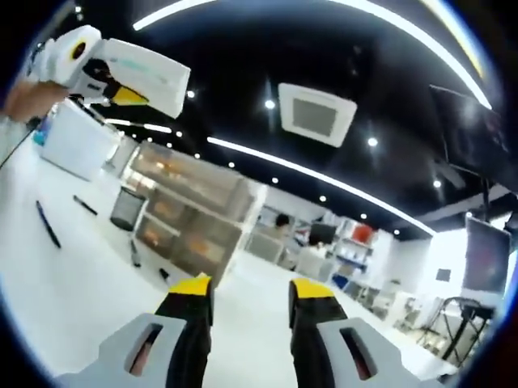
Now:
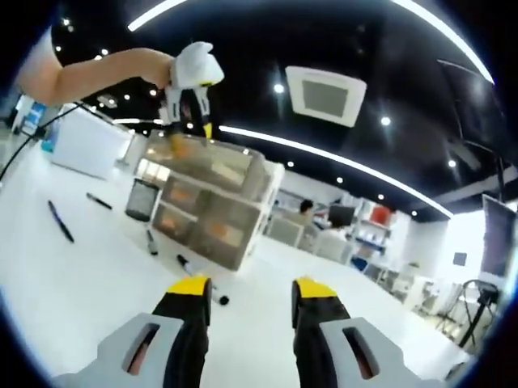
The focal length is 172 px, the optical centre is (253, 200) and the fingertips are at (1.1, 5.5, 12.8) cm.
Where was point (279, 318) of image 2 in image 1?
[263, 332]
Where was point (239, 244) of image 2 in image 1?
[220, 260]
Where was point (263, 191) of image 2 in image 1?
[246, 211]
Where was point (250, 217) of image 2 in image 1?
[232, 235]
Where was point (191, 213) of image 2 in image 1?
[174, 228]
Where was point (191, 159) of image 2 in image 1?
[177, 175]
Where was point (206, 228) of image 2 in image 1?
[188, 243]
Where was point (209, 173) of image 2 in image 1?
[193, 190]
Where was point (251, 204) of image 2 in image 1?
[233, 223]
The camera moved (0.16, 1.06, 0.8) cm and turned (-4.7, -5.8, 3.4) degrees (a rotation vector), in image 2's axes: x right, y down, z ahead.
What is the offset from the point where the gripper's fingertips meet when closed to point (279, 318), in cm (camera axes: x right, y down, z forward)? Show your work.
Same point in image 1: (263, 332)
Lens distortion: too large to triangulate
Estimated depth ≈ 20.2 cm
Right of the camera ≈ 3.7 cm
Down from the camera ≈ 16.9 cm
Offset = (right, down, depth) − fingertips = (3.7, 16.9, 20.2) − (1.1, 5.5, 12.8) = (2.6, 11.4, 7.4) cm
Would closing now pinch that exact spot? no
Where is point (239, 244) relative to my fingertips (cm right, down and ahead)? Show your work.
Same point in image 1: (220, 260)
Lens distortion: small
With the camera's turn undone = (220, 260) rotated by (4.7, 5.8, -3.4) degrees = (241, 245)
Parallax in x = 241 − 239 = 2 px, too small to triangulate
Estimated depth ≈ 31.5 cm
Right of the camera ≈ -2.8 cm
Down from the camera ≈ 8.3 cm
Offset = (right, down, depth) − fingertips = (-2.8, 8.3, 31.5) − (1.1, 5.5, 12.8) = (-3.9, 2.8, 18.7) cm
Would closing now pinch that exact spot? no
